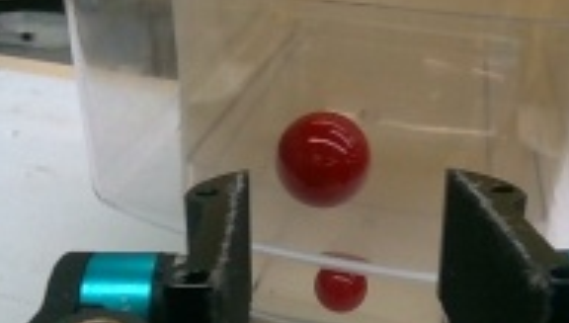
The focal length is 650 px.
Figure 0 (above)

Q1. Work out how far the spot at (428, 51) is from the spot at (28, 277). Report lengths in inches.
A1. About 8.8 inches, straight-line.

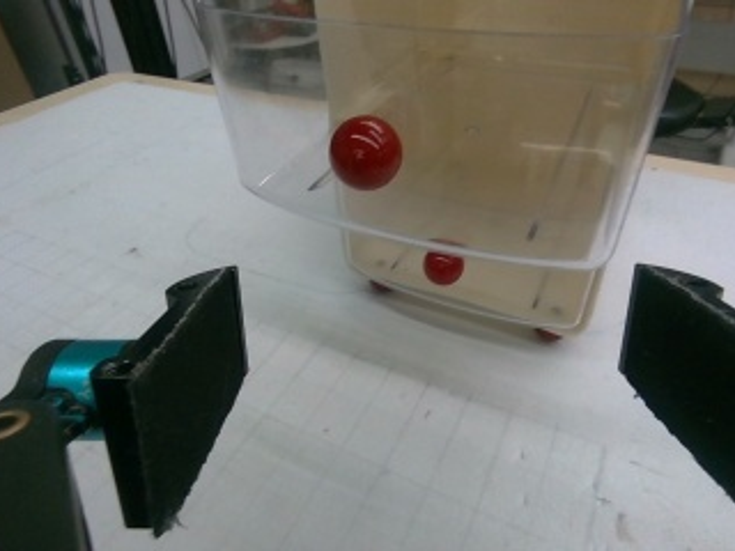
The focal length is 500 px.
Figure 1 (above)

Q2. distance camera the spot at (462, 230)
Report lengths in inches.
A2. Estimated at 5.6 inches.

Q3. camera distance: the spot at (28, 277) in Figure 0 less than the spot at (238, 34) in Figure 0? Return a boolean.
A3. false

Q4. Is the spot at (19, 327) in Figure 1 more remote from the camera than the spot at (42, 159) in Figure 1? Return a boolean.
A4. false

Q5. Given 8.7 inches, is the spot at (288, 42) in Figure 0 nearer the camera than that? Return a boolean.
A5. true

